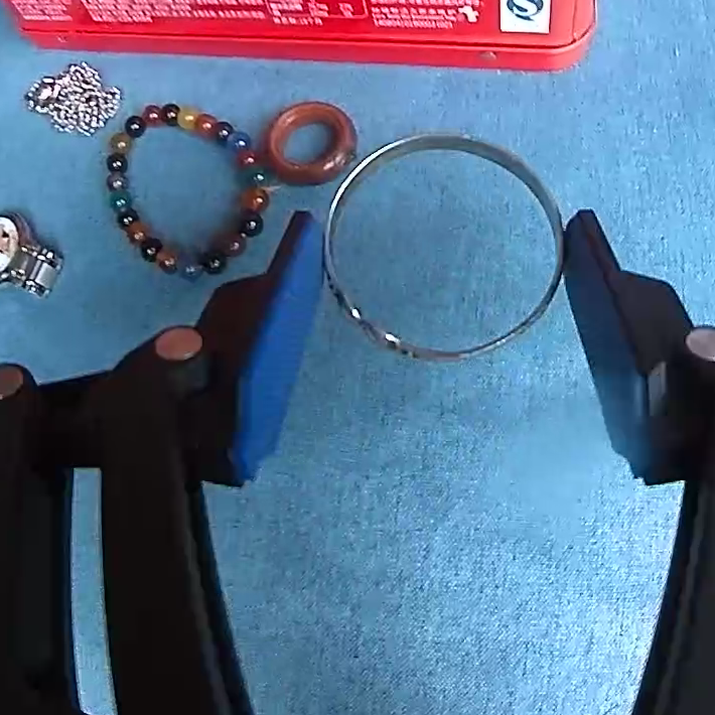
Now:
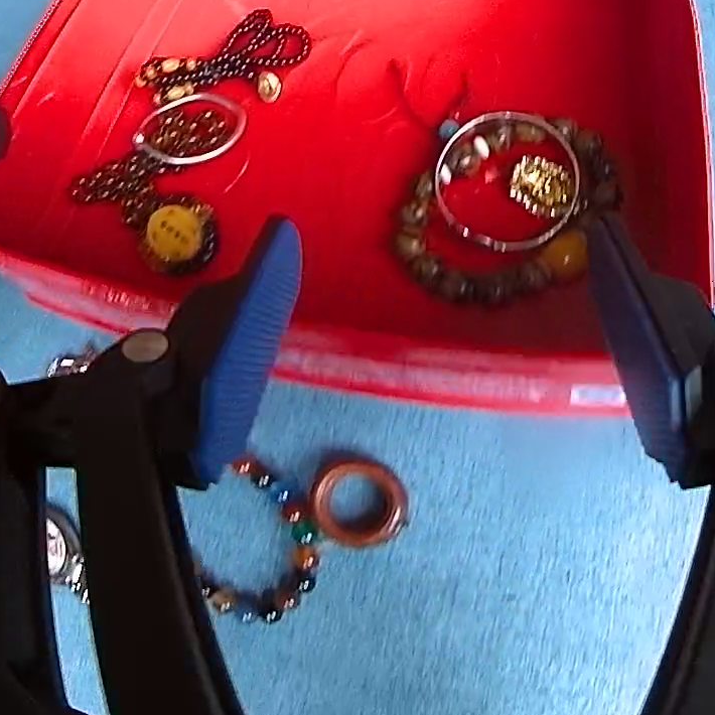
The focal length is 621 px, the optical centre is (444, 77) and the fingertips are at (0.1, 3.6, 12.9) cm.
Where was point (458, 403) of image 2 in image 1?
[406, 57]
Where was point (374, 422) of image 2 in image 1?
[330, 81]
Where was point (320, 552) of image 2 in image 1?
[270, 194]
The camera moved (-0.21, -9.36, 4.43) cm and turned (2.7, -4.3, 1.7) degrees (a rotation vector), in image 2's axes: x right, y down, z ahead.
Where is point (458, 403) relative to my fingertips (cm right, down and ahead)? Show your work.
Match in image 1: (406, 57)
Lens distortion: too large to triangulate
Estimated depth ≈ 16.5 cm
Right of the camera ≈ 0.4 cm
Down from the camera ≈ 9.6 cm
From the fingertips = (right, down, depth) − fingertips = (0.4, 9.6, 16.5) − (0.1, 3.6, 12.9) = (0.3, 6.0, 3.6) cm
Would the fingertips close on that exact spot? no
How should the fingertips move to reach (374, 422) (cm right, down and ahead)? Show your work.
Match in image 1: (330, 81)
Lens distortion: too large to triangulate
Estimated depth ≈ 16.9 cm
Right of the camera ≈ -2.2 cm
Down from the camera ≈ 10.6 cm
From the fingertips = (right, down, depth) − fingertips = (-2.2, 10.6, 16.9) − (0.1, 3.6, 12.9) = (-2.3, 7.0, 4.0) cm
Would the fingertips close on that exact spot? no
